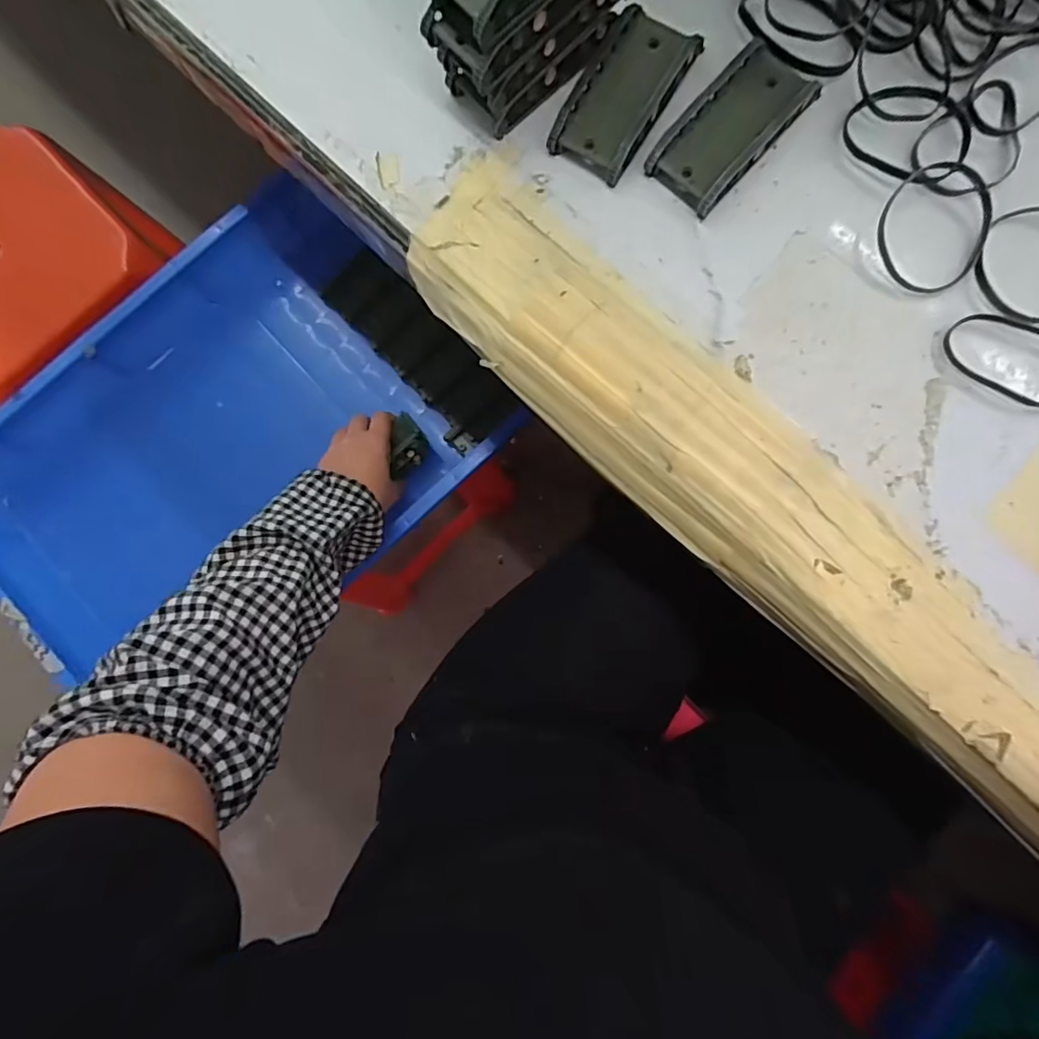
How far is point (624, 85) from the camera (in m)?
0.277
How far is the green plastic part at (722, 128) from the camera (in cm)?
28.0
